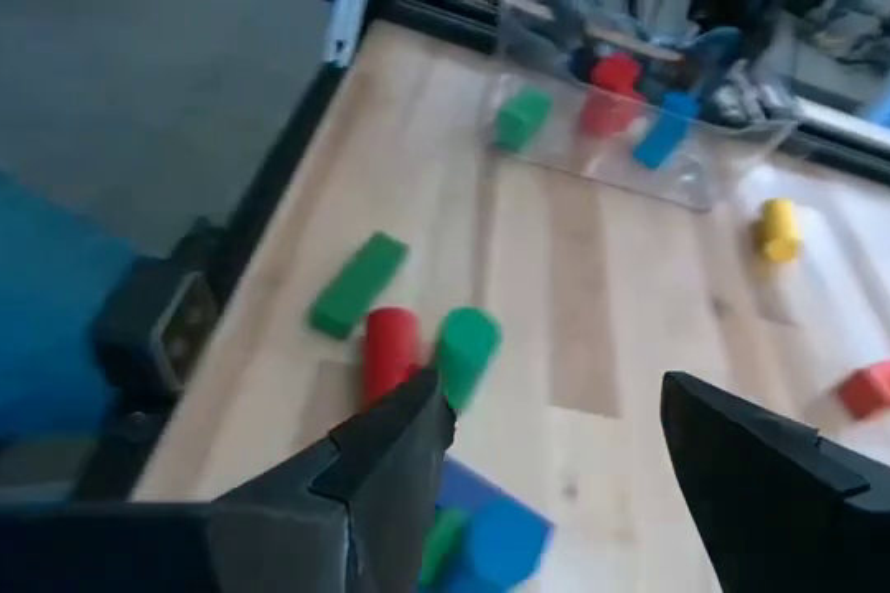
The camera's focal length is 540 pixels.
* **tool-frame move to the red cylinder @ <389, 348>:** left by 73 millimeters, down by 64 millimeters and forward by 150 millimeters
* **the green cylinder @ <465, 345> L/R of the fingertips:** left
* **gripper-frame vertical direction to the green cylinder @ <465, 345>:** down
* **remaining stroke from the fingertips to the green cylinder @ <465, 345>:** 129 millimeters
